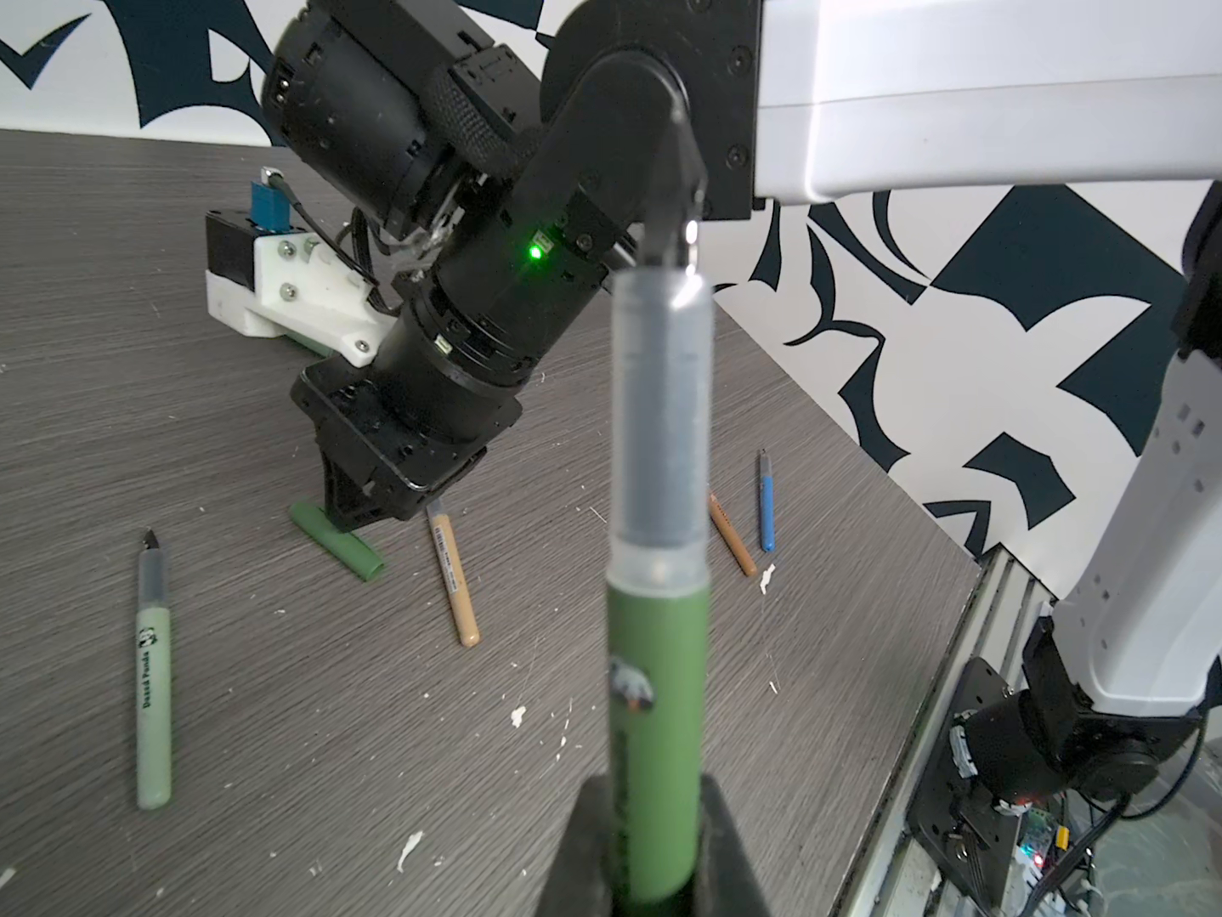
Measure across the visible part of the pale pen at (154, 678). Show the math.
Real size ≈ 12.0 cm
Edge pixels: (154, 532), (154, 809)
Size in the image = 809 - 532 = 277 px
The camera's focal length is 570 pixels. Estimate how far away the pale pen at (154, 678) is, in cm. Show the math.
Distance = focal length * real size / size in the image = 570 * 12.0 / 277 = 24.7 cm
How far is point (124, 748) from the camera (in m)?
0.23
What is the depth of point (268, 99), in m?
0.18
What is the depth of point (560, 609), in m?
0.36
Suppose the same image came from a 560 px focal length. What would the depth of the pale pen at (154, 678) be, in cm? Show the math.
Distance = focal length * real size / size in the image = 560 * 12.0 / 277 = 24.3 cm
